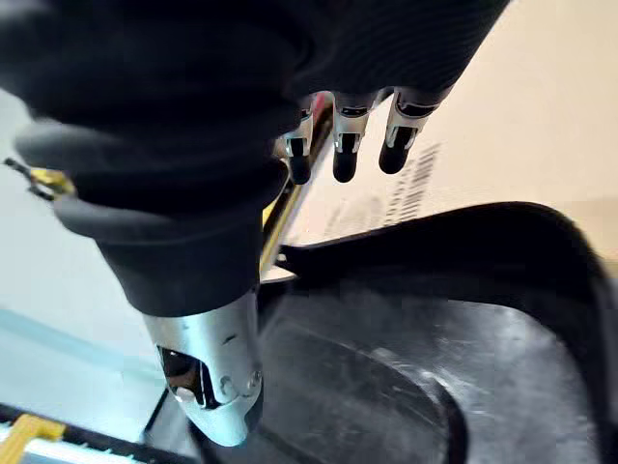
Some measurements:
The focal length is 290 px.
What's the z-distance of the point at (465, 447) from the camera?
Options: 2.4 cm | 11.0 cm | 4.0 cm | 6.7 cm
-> 11.0 cm
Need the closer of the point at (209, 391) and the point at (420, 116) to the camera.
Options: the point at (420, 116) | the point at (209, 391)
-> the point at (209, 391)
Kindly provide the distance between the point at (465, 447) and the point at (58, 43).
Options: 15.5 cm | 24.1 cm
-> 15.5 cm
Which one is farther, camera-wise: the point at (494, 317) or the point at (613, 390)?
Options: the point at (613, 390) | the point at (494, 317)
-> the point at (494, 317)
